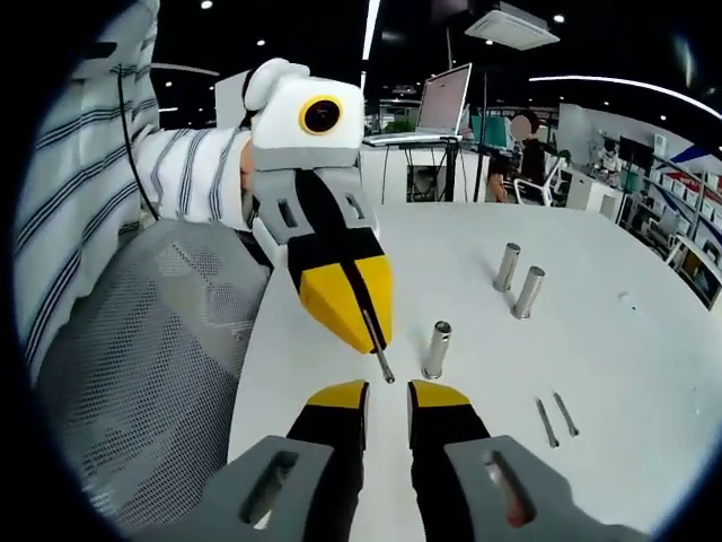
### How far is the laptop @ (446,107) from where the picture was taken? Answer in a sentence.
The range from the camera to the laptop @ (446,107) is 58.6 cm.

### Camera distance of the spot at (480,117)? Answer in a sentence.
Measured from the camera, the spot at (480,117) is 144.5 cm away.

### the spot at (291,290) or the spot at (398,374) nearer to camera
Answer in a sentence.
Of the spot at (291,290) and the spot at (398,374), the camera is closer to the spot at (398,374).

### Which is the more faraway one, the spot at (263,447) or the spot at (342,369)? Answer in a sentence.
Checking the spot at (263,447) against the spot at (342,369), the farther from the camera turns out to be the spot at (342,369).

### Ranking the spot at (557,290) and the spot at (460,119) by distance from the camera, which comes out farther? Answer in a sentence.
Out of the spot at (557,290) and the spot at (460,119), the one further from the camera is the spot at (460,119).

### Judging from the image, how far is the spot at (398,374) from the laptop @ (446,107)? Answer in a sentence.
The 3D distance between the spot at (398,374) and the laptop @ (446,107) comes to 74.8 cm.

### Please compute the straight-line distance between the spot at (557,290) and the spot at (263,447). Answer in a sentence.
The estimated distance from the spot at (263,447) to the spot at (557,290) is 38.9 cm.

